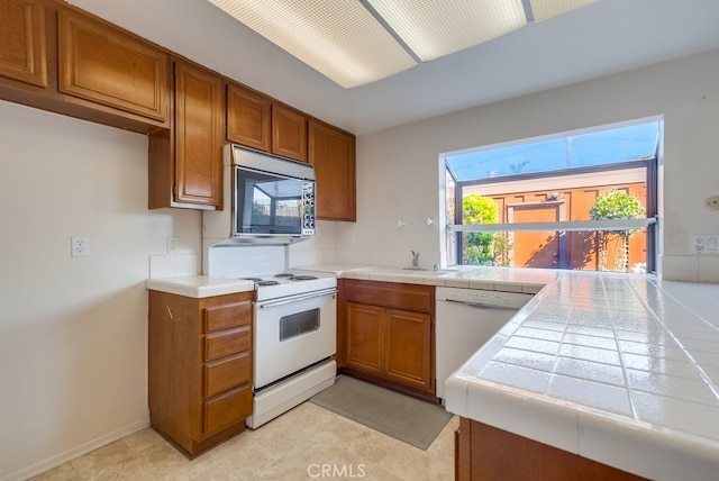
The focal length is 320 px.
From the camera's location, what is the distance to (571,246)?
7.95 feet

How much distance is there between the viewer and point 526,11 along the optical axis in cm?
130

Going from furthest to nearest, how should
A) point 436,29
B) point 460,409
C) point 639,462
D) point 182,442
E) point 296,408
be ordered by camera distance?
point 296,408, point 182,442, point 436,29, point 460,409, point 639,462

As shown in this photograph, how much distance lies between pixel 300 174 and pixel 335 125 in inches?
30.3

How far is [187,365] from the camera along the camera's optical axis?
1.71 m

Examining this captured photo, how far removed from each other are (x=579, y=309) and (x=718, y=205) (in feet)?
5.12

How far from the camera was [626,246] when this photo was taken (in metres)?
2.26

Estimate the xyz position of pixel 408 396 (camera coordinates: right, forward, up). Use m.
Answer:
(0.35, 2.30, -1.12)

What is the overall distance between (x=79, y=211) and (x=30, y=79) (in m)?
0.65

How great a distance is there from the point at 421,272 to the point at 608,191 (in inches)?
57.1

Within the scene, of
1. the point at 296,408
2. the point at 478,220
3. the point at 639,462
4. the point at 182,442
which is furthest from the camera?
the point at 478,220

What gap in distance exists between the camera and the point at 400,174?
9.73 ft

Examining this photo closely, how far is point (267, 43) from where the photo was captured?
5.73 ft

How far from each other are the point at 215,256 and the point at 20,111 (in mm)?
1187

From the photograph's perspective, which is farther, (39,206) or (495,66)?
(495,66)

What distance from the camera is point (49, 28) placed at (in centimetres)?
140

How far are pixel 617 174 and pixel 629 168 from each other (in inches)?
3.1

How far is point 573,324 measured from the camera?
88cm

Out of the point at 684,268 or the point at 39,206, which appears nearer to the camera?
the point at 39,206

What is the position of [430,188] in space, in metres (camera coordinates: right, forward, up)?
(0.63, 2.80, 0.46)

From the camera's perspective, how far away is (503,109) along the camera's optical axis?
2.45 metres

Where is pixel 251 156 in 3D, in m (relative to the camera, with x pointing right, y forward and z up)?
(-0.72, 2.12, 0.56)

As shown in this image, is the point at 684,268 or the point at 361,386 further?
the point at 361,386
